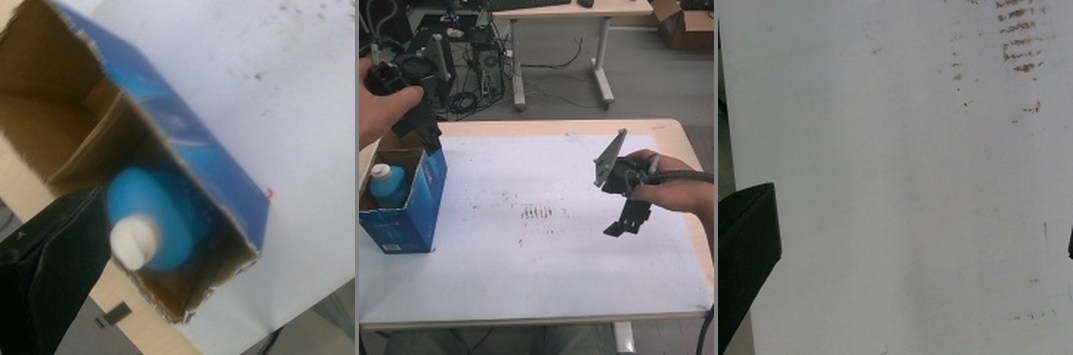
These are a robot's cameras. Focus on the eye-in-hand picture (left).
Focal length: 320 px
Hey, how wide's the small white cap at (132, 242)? It measures about 1.2 inches.
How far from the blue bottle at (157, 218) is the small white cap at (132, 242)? Around 1.1 inches.
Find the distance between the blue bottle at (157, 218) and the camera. Its depth is about 8.8 inches.
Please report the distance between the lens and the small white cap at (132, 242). 7.9 inches.
